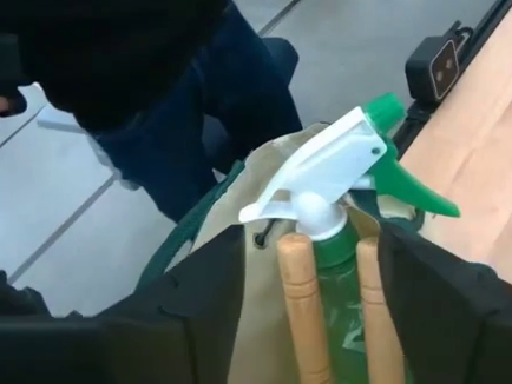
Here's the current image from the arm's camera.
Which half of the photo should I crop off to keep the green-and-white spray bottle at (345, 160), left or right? left
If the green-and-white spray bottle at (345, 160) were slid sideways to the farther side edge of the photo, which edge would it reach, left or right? left
